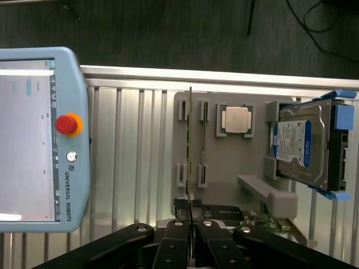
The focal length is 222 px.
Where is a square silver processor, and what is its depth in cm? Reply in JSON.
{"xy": [235, 119], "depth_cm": 37.0}
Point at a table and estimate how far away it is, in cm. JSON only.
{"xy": [129, 145], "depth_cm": 39.0}
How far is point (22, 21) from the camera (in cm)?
119.6
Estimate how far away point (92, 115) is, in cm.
38.6
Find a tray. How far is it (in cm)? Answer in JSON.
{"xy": [224, 168], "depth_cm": 38.5}
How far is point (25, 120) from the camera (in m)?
0.350
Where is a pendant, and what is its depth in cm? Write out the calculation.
Pixel: (70, 180)
Opposite edges: (45, 48), (45, 232)
Size in pixels = 232 − 48 = 184 px
True size ≈ 29.3 cm
Distance = focal length × true size / size in pixels = 222 × 29.3 / 184 = 35.4 cm
